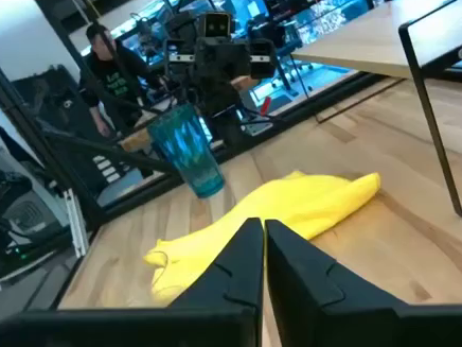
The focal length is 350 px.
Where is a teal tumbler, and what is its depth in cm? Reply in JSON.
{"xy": [177, 133], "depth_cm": 56.6}
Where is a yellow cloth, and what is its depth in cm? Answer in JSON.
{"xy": [297, 194], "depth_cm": 45.6}
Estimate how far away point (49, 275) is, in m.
0.660
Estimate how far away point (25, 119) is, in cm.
67.7
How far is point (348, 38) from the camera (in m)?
0.489
